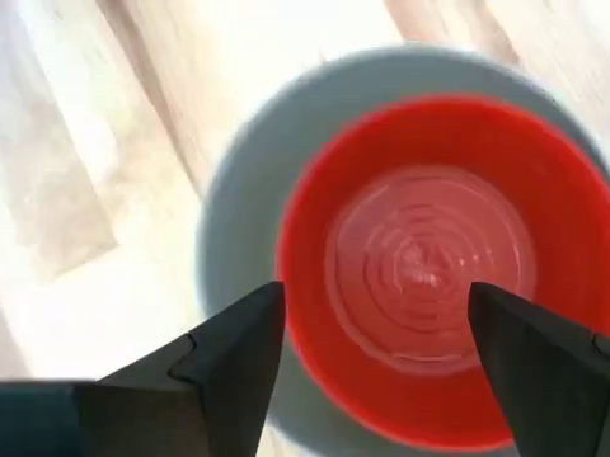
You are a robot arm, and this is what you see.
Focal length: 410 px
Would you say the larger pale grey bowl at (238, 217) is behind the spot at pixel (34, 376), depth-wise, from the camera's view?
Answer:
nope
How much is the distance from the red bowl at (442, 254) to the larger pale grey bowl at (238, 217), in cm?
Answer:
8 cm
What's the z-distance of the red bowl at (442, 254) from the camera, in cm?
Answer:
16 cm
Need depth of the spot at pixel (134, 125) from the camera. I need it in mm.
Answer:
224 mm
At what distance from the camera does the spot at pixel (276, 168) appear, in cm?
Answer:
16 cm
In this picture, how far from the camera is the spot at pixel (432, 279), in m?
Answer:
0.16 m
